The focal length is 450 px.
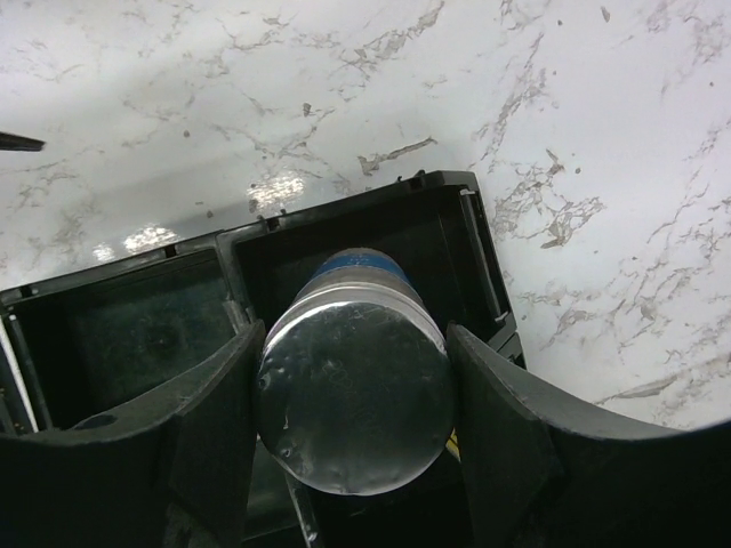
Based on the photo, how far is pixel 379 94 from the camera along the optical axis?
34.7cm

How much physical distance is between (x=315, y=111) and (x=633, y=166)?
25.9 cm

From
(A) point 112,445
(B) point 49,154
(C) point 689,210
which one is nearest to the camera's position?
(A) point 112,445

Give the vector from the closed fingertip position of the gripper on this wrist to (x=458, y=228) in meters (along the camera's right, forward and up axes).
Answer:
(0.071, 0.174, 0.054)

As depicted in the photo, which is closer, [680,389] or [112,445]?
[112,445]

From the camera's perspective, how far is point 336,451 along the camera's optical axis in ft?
0.39

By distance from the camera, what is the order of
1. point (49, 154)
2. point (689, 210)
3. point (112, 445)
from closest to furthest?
1. point (112, 445)
2. point (49, 154)
3. point (689, 210)

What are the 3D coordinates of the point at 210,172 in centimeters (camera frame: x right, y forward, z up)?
(-11.8, 34.4, 7.9)

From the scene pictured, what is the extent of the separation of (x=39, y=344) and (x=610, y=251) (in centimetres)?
43.6

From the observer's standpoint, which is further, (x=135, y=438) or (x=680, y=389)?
(x=680, y=389)

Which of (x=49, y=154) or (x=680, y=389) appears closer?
(x=49, y=154)

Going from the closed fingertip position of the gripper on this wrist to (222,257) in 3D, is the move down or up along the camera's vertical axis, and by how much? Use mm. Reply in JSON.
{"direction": "up", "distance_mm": 31}

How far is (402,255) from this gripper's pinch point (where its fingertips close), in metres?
0.21

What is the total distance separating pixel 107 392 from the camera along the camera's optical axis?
0.34 meters

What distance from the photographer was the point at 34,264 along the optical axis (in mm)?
340

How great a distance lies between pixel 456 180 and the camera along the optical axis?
0.958 feet

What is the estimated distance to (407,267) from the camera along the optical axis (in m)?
0.35

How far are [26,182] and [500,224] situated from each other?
0.37 m

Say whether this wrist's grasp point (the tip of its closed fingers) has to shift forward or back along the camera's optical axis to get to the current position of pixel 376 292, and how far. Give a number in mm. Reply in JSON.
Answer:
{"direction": "back", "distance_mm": 25}

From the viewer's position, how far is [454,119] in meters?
0.35

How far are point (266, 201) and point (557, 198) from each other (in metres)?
0.23

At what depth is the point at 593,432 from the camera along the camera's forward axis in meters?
0.07

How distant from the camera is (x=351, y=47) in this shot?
345 mm

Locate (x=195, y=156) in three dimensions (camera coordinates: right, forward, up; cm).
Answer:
(-12.9, 34.3, 9.1)

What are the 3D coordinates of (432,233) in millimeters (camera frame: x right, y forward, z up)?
(54, 349, 32)

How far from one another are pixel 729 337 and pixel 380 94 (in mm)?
348

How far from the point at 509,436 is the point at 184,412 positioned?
0.06 meters
